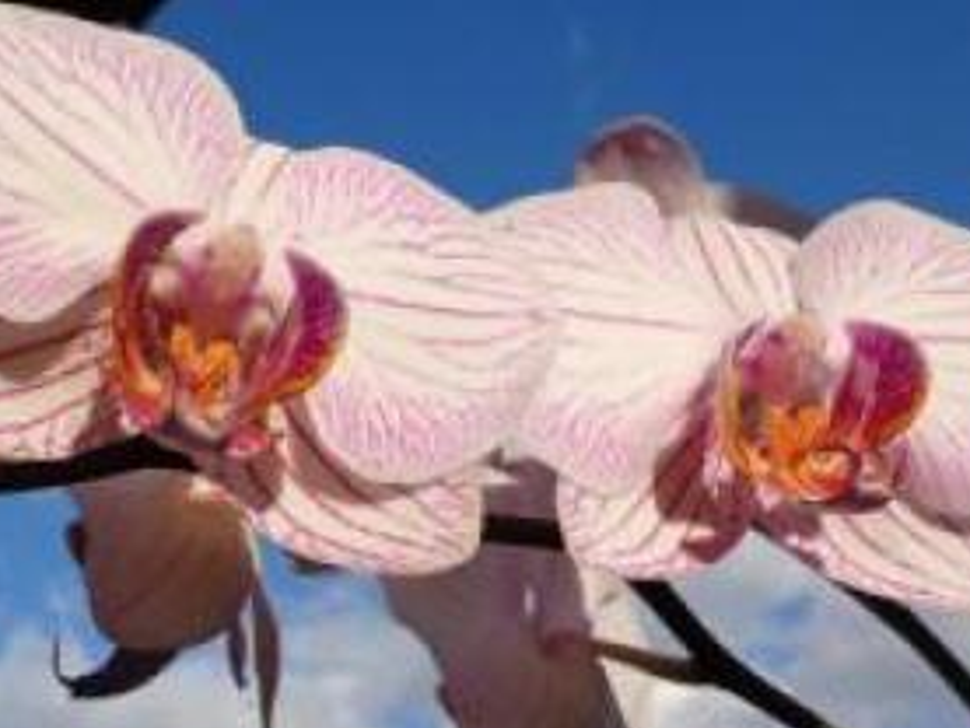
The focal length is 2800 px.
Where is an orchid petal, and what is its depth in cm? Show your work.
Location: (404, 313)
Edge pixels: (316, 152), (481, 456)
Size in the image = √((481 - 316)² + (456 - 152)²) = 346 px
Physical size ≈ 5.0 cm
Depth = focal length · physical size / size in the image = 2800 · 5.0 / 346 = 40.5 cm
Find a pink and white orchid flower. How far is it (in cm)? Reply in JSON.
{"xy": [810, 393], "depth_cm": 40.7}
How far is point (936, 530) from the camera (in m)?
0.407
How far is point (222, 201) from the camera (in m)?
0.406
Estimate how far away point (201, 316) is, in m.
0.405
